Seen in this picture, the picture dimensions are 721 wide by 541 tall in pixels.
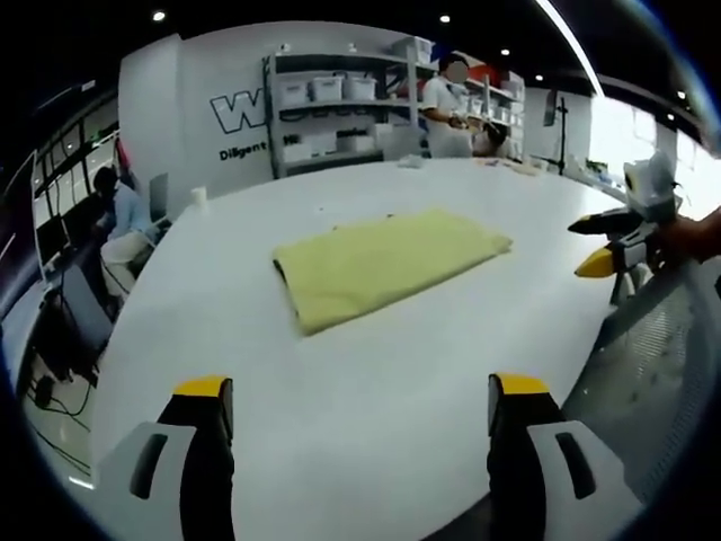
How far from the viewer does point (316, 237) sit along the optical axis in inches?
16.49

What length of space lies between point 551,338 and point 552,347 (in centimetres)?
1.3

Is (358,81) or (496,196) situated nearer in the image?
(496,196)

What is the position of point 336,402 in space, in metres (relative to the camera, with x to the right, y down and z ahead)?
(-0.023, 0.107, 0.170)

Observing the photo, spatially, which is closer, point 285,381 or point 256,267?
point 285,381

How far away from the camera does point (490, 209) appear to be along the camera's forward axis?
0.532 m

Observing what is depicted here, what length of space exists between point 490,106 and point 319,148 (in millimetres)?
3069

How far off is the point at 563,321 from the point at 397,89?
10.328 ft

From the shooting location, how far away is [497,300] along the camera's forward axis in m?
0.257

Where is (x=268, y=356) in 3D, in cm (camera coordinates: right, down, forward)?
(-9.4, 8.5, 21.0)

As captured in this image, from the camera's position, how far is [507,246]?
365mm

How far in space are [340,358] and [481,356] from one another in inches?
5.21

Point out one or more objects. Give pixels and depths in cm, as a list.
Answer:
- person (447,107): 140.0 cm
- pale yellow garment (383,260): 33.8 cm
- white table (373,373): 19.3 cm

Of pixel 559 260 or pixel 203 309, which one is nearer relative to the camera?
pixel 203 309

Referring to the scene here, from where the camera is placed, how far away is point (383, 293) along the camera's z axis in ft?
0.919

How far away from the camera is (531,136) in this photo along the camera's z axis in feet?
11.131

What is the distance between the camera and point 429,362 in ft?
0.650

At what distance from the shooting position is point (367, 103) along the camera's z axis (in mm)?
1945
